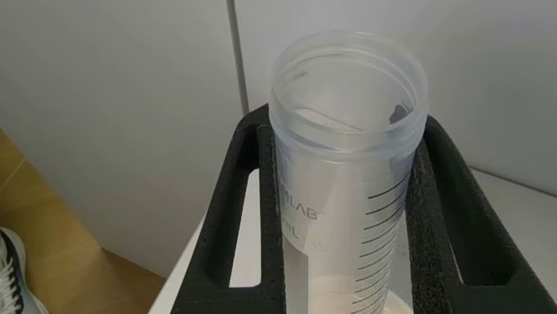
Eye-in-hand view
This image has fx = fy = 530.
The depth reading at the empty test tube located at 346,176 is 10.8 centimetres.
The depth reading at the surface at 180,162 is 56.5 centimetres.
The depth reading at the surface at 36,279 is 113.1 centimetres.
